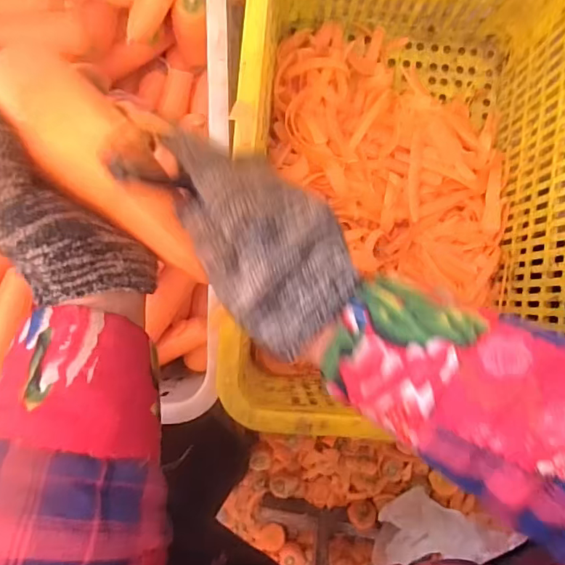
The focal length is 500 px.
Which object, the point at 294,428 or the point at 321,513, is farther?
the point at 321,513

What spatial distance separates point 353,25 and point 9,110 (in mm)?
594

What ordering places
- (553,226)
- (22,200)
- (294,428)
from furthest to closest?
(553,226) > (294,428) > (22,200)

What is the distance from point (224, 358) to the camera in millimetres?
432

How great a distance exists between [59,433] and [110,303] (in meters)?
0.07

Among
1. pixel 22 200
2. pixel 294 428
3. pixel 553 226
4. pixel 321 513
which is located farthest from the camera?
pixel 321 513

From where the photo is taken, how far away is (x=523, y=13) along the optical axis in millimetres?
651

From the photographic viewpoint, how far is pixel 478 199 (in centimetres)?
68.6

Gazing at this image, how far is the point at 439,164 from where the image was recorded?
653 mm

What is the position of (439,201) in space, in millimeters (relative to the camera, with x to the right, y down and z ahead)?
(205, -103, 653)

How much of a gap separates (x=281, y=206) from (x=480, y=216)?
0.50 metres

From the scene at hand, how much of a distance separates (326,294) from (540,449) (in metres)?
0.12

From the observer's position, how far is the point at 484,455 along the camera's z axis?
0.750 ft

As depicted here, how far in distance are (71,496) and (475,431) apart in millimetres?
191

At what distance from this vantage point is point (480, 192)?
68.3cm

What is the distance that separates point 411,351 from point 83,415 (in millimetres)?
162

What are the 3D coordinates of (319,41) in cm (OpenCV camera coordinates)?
(5.2, -32.8, 70.5)

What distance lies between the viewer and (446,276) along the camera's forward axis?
2.155 ft

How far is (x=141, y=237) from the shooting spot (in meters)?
0.29

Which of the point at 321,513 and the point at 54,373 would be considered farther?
the point at 321,513

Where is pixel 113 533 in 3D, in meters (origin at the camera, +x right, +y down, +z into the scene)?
(-0.081, 0.122, 0.239)

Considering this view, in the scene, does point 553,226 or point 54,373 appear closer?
point 54,373

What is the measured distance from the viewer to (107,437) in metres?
0.25
